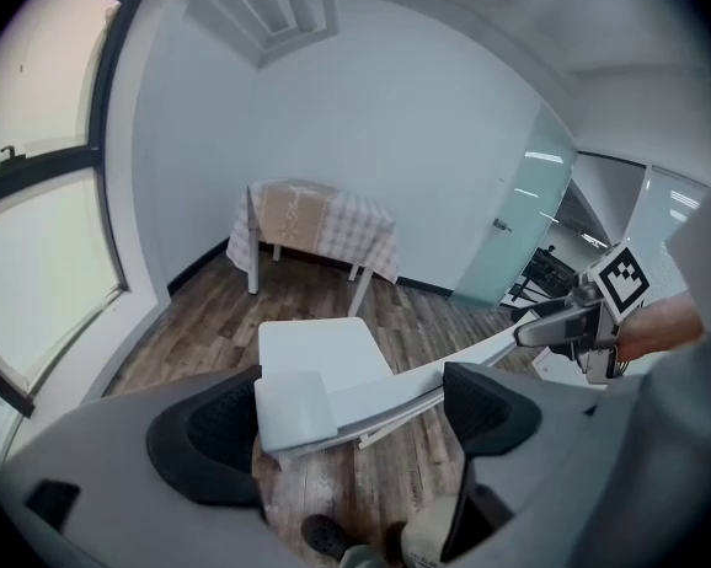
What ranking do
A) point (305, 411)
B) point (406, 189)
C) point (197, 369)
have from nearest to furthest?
1. point (305, 411)
2. point (197, 369)
3. point (406, 189)

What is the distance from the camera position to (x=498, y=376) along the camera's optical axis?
6.6cm

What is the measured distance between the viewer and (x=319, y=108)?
1.072 metres

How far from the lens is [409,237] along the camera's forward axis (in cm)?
169.3

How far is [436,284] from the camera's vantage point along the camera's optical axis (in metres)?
2.015

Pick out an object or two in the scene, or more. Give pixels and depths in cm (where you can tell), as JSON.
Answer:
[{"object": "table", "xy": [321, 220], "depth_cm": 91.9}, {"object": "seat", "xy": [313, 346]}]

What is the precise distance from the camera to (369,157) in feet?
4.272

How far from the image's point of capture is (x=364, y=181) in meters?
1.404

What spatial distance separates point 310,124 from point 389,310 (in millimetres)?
1645

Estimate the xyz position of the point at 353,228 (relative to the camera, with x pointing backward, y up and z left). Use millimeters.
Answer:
(-944, 292, 10)

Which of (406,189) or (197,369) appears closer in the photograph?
(197,369)

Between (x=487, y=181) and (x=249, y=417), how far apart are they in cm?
212.2

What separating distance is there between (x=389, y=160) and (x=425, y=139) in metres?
0.353

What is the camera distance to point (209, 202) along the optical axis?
109.3cm

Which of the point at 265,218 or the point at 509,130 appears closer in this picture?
the point at 265,218

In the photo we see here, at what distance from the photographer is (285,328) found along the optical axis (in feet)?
1.929

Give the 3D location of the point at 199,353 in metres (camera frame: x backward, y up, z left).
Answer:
(-0.776, -0.364, 0.803)

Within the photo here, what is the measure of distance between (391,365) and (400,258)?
1059 mm
